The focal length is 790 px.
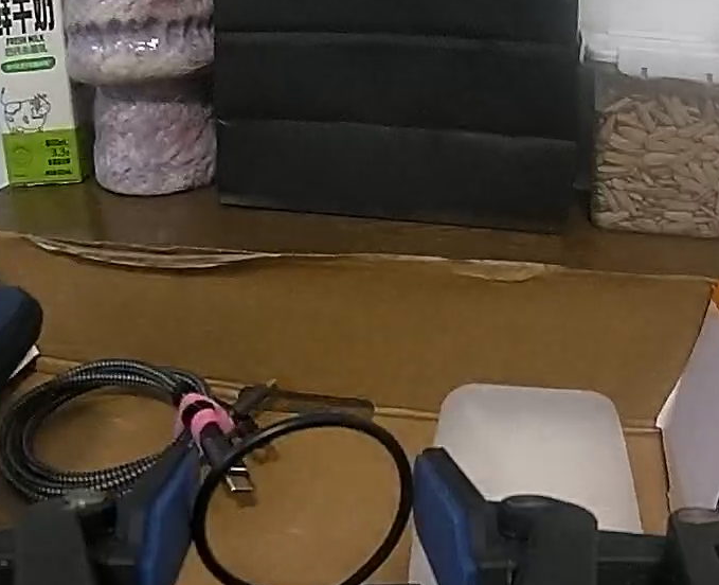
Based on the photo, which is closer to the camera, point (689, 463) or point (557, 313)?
point (689, 463)

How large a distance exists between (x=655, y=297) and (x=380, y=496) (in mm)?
126

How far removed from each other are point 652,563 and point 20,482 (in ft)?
0.817

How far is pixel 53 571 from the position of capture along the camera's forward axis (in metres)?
0.075

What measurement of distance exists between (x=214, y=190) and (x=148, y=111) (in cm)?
8.2

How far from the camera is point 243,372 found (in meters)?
0.334

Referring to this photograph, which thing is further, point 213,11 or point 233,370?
point 213,11

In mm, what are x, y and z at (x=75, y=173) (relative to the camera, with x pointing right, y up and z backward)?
(-244, 103, -645)

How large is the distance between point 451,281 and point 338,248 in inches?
8.46

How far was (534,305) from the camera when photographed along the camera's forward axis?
0.294 m

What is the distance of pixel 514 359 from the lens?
0.304m

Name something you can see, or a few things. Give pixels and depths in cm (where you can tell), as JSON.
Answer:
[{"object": "milk carton", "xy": [32, 54], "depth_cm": 60.1}, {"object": "frosted white plastic container", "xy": [529, 436], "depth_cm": 24.1}, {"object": "thin black cable", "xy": [307, 510]}]

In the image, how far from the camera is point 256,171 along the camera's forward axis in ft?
1.850

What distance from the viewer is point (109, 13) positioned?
21.03 inches

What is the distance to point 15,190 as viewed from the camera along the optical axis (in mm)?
638

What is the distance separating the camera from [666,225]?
0.507 m

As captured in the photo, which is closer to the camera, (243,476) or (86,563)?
(86,563)

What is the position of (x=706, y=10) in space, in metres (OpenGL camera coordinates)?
(0.269, 0.213, -0.534)
